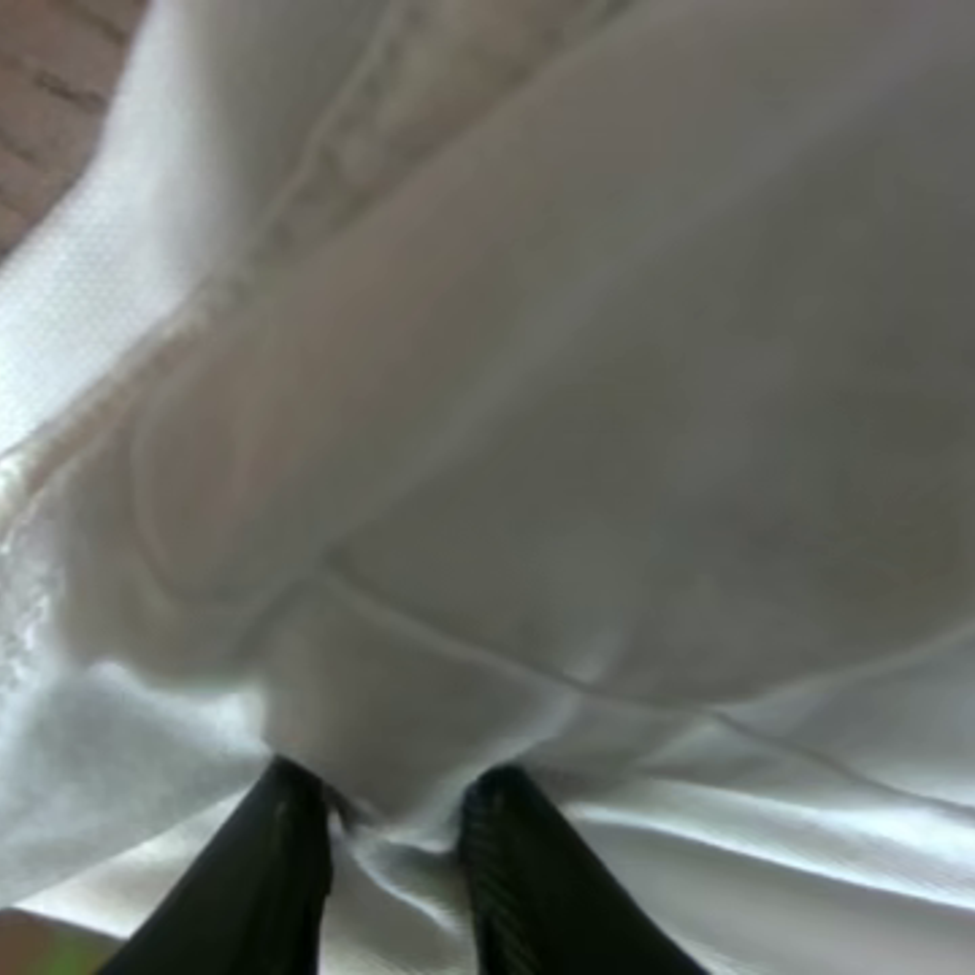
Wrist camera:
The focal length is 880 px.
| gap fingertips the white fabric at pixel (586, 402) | 54 millimetres |
